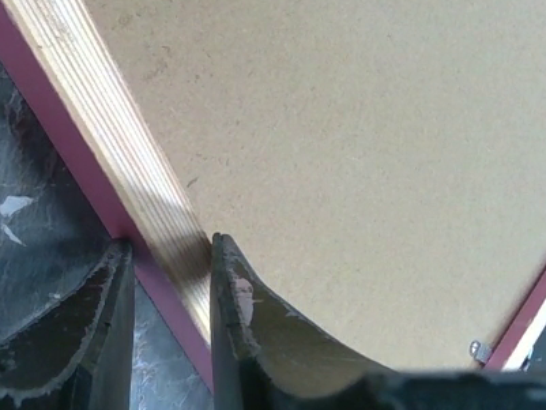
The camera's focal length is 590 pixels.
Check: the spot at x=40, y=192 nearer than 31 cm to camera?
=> Yes
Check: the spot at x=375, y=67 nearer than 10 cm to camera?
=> No
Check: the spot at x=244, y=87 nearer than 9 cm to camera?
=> No
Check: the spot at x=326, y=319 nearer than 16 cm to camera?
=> No
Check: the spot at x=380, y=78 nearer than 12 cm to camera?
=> No
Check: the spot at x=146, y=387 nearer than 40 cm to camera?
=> Yes
